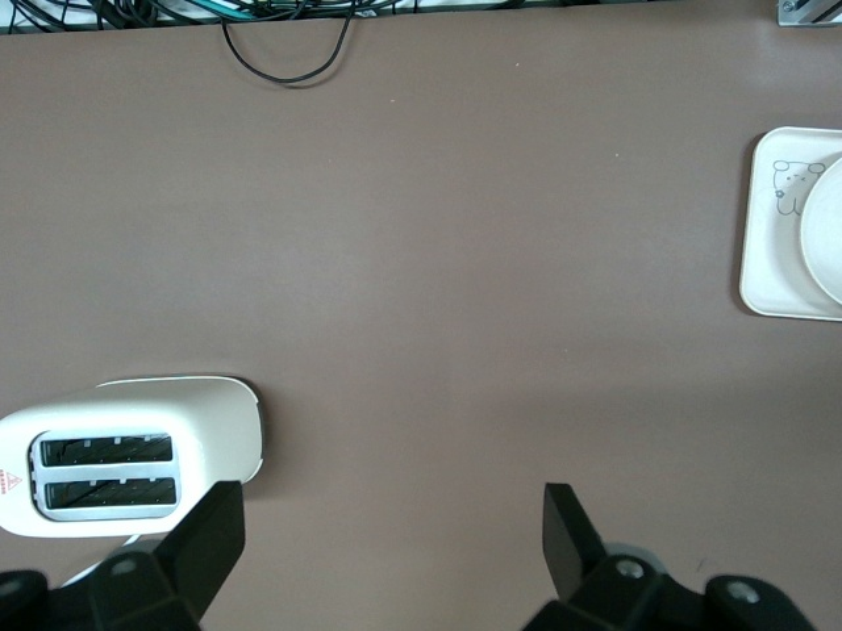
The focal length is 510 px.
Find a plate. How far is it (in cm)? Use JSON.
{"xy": [779, 288], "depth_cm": 60.7}
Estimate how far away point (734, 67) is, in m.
0.60
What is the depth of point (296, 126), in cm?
61.5
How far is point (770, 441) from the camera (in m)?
0.62
